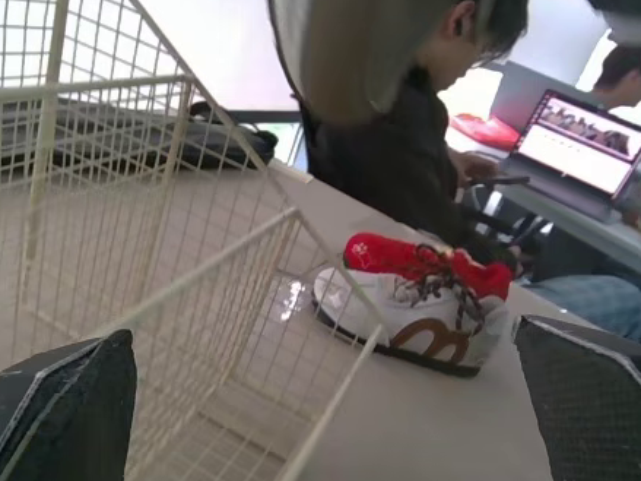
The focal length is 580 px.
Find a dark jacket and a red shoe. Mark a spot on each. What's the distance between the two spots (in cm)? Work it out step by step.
Dark jacket: pixel (392, 164), depth: about 91.4 cm
Red shoe: pixel (375, 253), depth: about 53.7 cm
Difference across the image: about 19.9 cm
Depth difference = 91.4 - 53.7 = 37.7 cm
Straight-line distance = sqrt(difference across the image^2 + depth difference^2) = sqrt(19.9^2 + 37.7^2) = 42.6 cm
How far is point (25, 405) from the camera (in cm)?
6.8
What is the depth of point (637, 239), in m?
1.199
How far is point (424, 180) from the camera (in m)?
0.914
